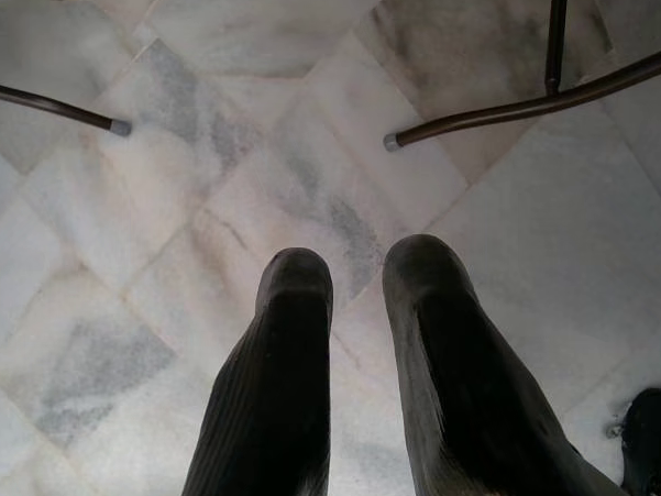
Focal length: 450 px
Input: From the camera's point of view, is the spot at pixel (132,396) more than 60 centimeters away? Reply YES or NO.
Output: YES
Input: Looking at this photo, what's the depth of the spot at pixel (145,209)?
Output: That's 77 centimeters.
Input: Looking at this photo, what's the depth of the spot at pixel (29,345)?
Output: The camera is 78 centimeters from the spot at pixel (29,345).
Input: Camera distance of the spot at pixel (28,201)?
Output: It's about 80 centimeters away.
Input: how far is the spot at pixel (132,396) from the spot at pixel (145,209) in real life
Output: approx 31 centimeters
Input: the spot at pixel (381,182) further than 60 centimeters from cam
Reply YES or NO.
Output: YES
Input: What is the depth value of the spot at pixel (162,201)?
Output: Roughly 77 centimeters.
